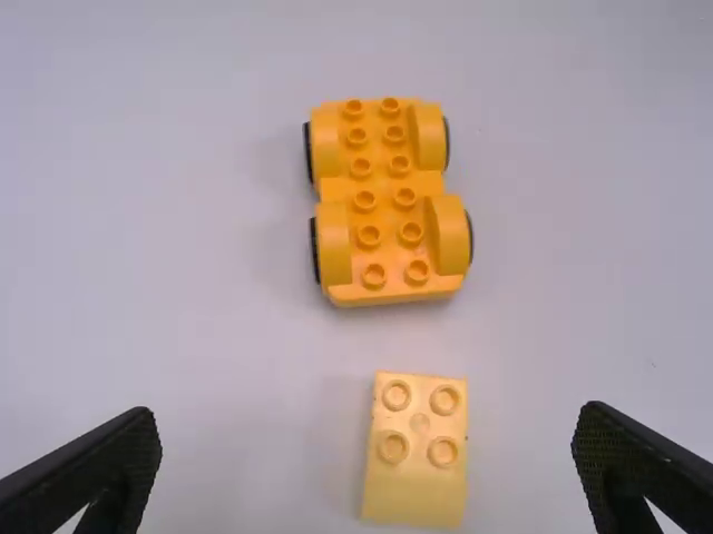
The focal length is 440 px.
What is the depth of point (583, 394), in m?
0.165
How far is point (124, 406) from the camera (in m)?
0.158
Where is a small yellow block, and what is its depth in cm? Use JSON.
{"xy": [417, 455], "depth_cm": 13.5}
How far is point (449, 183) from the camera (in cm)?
20.2
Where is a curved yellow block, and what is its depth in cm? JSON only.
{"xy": [447, 223], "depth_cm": 15.6}
